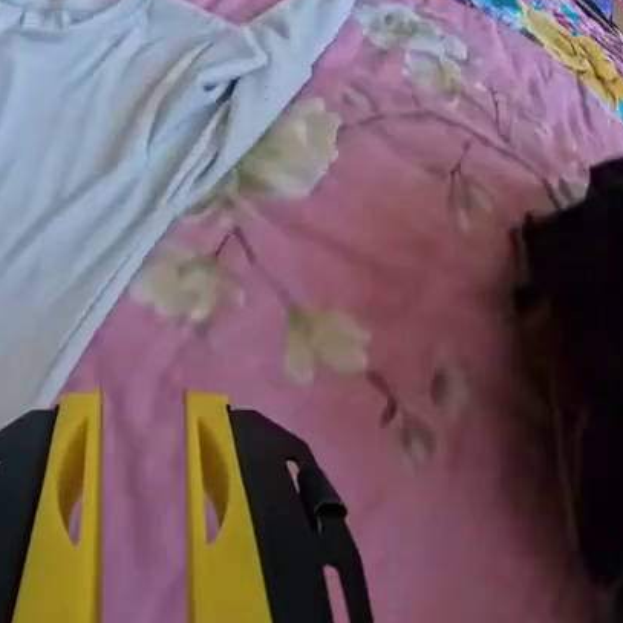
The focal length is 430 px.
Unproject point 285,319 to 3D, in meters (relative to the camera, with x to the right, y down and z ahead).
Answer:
(-0.014, 0.004, 0.238)

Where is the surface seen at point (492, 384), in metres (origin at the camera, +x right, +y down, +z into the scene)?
(0.108, 0.038, 0.253)

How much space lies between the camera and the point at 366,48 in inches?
14.21

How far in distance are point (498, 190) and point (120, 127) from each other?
27.7 cm

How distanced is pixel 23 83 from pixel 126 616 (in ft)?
1.332

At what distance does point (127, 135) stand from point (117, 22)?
15.9 centimetres

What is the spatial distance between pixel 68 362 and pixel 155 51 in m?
0.279

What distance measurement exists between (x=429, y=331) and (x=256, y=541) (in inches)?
8.01

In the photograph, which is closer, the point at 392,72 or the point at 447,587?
the point at 447,587

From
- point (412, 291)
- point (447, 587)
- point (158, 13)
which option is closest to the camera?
point (447, 587)

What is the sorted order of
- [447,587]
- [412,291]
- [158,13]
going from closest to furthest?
[447,587]
[412,291]
[158,13]

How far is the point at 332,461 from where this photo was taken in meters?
0.213

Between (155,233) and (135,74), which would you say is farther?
(135,74)

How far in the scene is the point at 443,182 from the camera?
30.9 cm

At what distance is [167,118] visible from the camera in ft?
0.961

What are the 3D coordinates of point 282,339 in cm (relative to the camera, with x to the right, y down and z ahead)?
(-1.5, 1.4, 23.3)

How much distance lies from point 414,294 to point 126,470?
0.190 m

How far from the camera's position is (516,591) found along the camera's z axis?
0.210m

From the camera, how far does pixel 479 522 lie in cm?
21.9

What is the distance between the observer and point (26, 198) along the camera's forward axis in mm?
245

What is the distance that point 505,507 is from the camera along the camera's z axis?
22.6 centimetres

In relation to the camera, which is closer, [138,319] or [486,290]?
[138,319]

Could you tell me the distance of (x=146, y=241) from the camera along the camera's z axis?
246 millimetres
